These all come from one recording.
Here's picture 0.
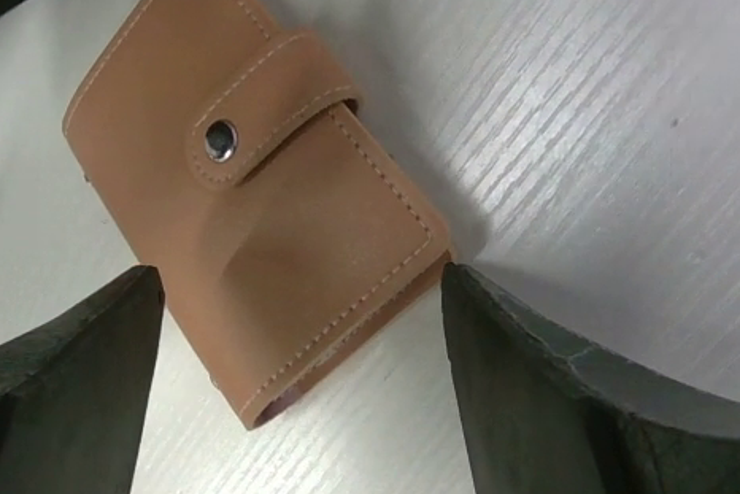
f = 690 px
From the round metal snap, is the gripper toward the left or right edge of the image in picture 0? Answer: right
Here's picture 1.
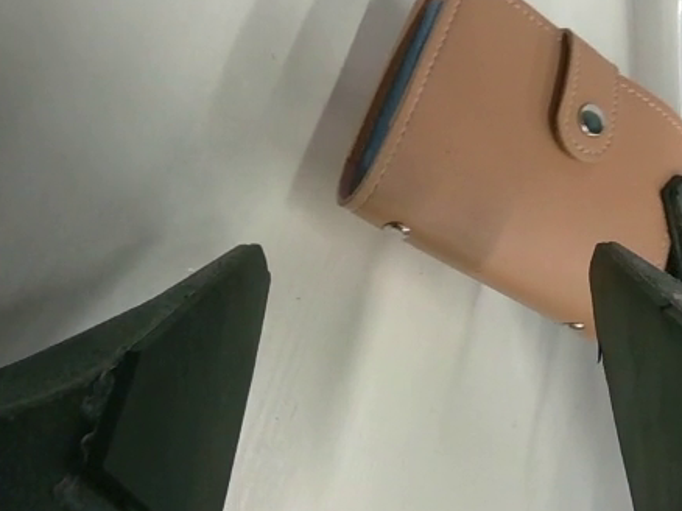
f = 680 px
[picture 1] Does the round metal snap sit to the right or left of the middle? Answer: right
